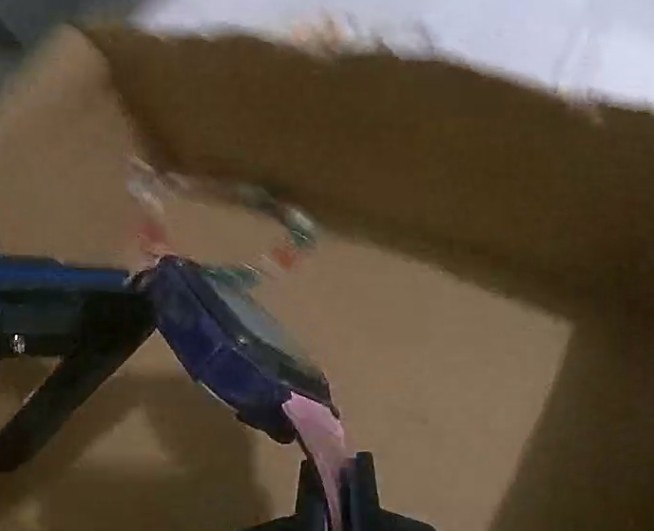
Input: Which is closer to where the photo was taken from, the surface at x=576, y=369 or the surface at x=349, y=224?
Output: surface at x=576, y=369
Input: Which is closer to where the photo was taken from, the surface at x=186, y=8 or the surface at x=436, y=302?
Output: surface at x=436, y=302
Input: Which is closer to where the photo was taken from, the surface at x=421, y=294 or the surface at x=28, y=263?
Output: surface at x=28, y=263
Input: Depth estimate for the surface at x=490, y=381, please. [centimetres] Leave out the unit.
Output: 22.6
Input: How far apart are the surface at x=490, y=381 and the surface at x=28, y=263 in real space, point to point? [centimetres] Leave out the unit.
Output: 17.5
